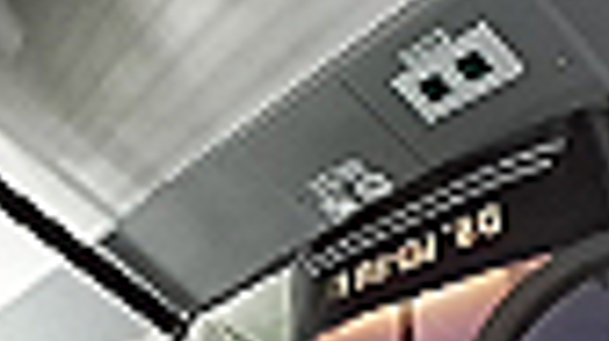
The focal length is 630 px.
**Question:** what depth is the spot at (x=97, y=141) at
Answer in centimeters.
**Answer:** The camera is 64.3 cm from the spot at (x=97, y=141).

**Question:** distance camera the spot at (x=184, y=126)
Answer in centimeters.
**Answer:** 56.1 cm.

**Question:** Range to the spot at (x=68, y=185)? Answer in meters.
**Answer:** The camera is 0.734 m from the spot at (x=68, y=185).

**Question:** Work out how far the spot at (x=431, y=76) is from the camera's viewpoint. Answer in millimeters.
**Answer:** Depth: 350 mm.

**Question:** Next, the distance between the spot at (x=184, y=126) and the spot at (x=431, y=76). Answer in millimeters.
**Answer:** Roughly 274 mm.

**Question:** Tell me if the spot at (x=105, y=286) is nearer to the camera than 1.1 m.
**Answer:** yes

